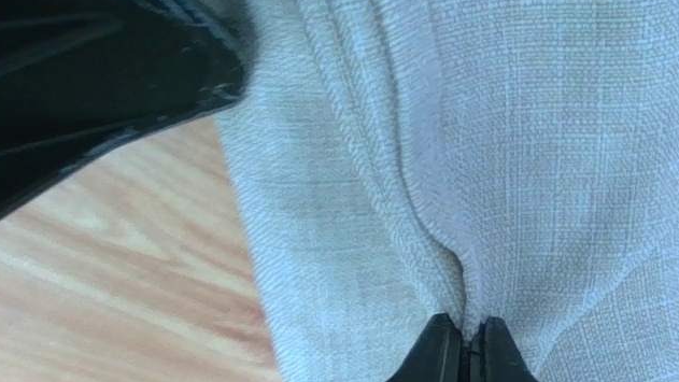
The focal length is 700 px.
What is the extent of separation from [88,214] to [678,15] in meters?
0.13

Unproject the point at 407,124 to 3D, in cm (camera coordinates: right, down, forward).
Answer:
(1.4, -1.3, 14.1)

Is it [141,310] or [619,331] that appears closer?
[619,331]

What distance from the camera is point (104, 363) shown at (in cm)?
18.6

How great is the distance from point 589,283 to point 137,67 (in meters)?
0.10

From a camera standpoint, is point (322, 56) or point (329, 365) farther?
point (329, 365)

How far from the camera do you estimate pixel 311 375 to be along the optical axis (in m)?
0.17

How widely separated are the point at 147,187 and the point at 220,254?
0.071 ft

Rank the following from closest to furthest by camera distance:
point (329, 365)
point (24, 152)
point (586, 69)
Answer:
point (24, 152) < point (586, 69) < point (329, 365)

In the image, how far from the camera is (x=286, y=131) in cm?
15.0

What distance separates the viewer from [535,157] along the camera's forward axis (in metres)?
0.14

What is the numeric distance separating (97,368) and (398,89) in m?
0.11

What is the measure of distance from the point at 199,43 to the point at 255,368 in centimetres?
9.2

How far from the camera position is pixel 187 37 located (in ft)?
0.40

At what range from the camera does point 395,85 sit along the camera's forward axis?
13.9 centimetres

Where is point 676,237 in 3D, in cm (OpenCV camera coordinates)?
(7.4, 1.0, 14.3)

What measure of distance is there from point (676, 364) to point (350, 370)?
7.8cm

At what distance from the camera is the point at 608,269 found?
14.2 cm

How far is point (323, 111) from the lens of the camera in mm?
148

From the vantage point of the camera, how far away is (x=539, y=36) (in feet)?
0.44

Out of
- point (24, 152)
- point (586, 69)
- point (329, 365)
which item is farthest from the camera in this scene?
point (329, 365)

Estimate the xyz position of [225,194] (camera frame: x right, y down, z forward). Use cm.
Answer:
(-2.5, 0.1, 16.3)
